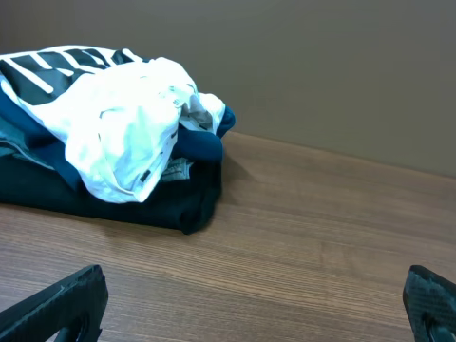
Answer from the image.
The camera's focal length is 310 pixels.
How far must the jaws travel forward to reach the level of the black garment seen at (3, 180) (cm)? -> 22.4 centimetres
Must the end effector translate rightward to align with the black garment seen at (3, 180)? Answer yes or no. -> no
